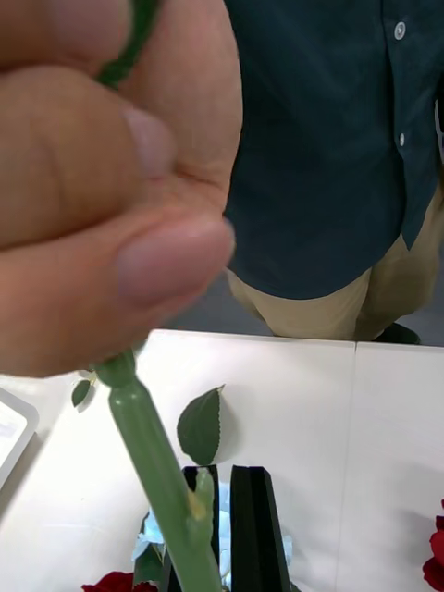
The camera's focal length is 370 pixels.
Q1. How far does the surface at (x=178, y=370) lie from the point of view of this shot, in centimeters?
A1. 55.6 centimeters

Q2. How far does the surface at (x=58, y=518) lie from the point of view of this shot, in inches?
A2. 18.6 inches

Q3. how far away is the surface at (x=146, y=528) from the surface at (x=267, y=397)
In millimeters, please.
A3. 207 millimeters

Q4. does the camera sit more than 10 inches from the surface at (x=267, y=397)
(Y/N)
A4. Y

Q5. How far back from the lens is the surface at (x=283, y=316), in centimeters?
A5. 49.1 centimeters

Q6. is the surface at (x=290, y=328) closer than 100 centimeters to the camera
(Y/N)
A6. Y

